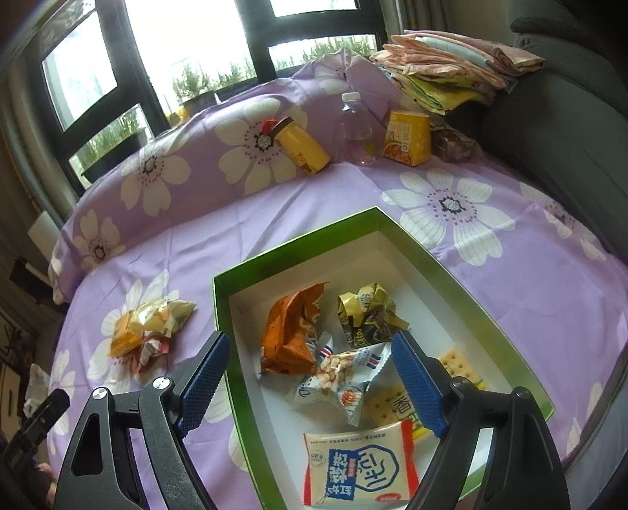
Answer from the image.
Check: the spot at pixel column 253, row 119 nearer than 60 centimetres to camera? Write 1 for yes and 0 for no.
1
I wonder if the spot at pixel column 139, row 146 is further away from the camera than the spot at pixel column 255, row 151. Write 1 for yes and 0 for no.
1
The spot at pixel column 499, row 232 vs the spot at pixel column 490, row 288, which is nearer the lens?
The spot at pixel column 490, row 288
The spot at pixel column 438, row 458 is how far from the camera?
4.3 centimetres
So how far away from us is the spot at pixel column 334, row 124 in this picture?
46.5 centimetres
